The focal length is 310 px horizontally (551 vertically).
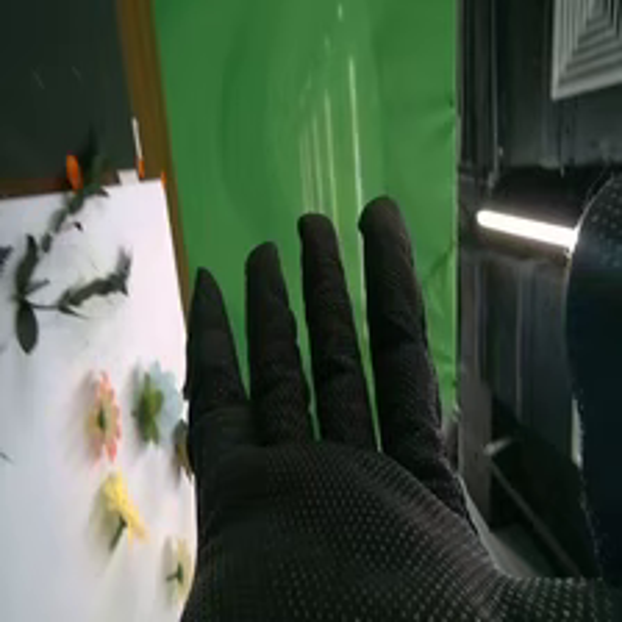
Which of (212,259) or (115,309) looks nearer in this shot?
(115,309)

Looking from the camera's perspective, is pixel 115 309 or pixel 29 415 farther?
pixel 115 309

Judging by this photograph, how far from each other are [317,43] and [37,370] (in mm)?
1310

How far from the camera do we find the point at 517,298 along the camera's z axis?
2597 millimetres

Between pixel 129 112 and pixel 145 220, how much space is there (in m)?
0.073

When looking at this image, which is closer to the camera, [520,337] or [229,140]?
[229,140]

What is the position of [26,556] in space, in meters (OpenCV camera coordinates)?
(-0.164, 0.079, 0.178)

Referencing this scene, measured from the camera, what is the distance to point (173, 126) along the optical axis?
1252 millimetres

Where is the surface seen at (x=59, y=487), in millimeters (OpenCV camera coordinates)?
(-168, 66, 205)

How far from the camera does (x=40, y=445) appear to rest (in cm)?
19.4

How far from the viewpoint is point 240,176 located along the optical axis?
131.2 cm

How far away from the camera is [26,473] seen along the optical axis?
0.601 ft

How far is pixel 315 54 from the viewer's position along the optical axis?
4.333 feet

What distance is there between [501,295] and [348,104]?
2.099m

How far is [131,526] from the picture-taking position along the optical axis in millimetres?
270

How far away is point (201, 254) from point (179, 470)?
1.008m

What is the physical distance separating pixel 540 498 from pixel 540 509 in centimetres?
6.0

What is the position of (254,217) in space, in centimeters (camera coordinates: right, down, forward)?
(-25.6, -21.8, 134.1)

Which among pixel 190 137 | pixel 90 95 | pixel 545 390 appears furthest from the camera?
pixel 545 390

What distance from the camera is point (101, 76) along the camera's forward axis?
313 mm

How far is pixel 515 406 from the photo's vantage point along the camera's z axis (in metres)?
2.777

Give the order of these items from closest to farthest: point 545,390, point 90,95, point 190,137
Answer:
point 90,95
point 190,137
point 545,390

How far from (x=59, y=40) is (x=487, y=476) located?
3.743m
